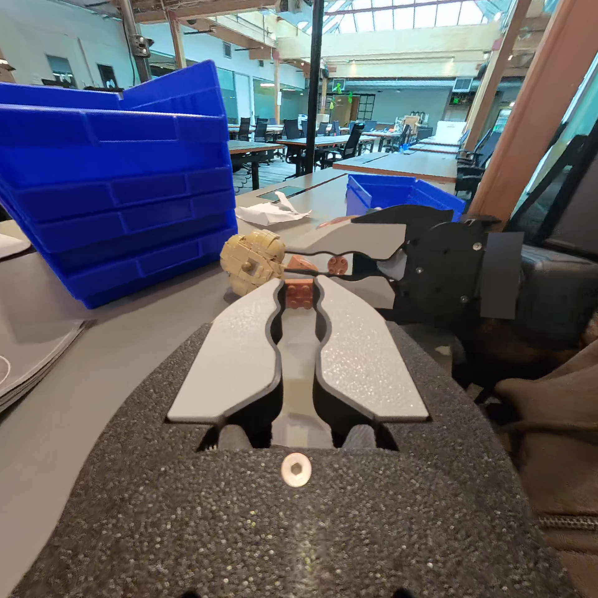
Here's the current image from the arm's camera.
Of the small reddish-brown brick at (299, 295) and the tan lego model at (254, 263), the one with the larger depth is the tan lego model.
Looking through the camera, point (123, 429) is about 6.0cm away.
The range from the camera to point (101, 209) is 23.1cm.
